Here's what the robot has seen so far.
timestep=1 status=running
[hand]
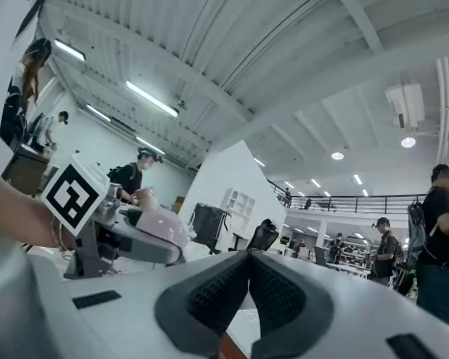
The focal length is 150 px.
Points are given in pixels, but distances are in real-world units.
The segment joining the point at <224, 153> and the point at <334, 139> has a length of 17.4 feet.
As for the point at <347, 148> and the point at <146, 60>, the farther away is the point at <347, 148>.
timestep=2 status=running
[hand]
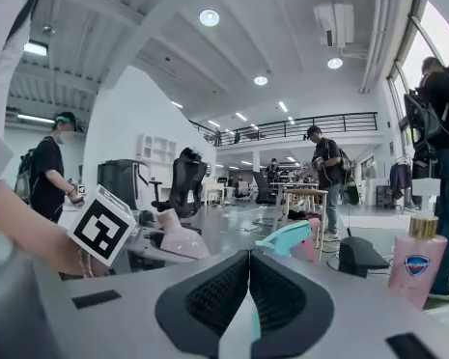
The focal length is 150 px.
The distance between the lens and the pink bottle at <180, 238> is 0.8 feet.
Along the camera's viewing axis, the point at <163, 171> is 12.5 feet out.
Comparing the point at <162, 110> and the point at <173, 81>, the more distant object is the point at <173, 81>.
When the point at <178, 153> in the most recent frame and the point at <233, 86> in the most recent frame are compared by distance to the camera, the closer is the point at <178, 153> in the most recent frame.
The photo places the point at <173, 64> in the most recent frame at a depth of 16.5 feet.
